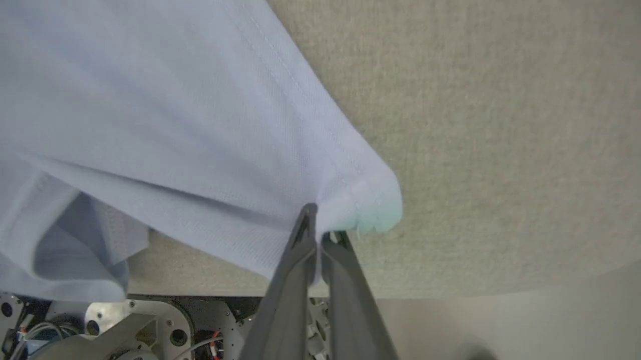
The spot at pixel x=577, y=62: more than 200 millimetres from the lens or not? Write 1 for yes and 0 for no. 0
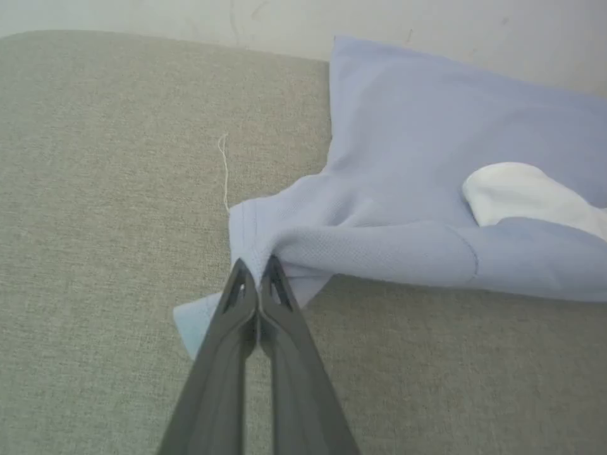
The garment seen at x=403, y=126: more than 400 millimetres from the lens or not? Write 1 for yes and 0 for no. 0
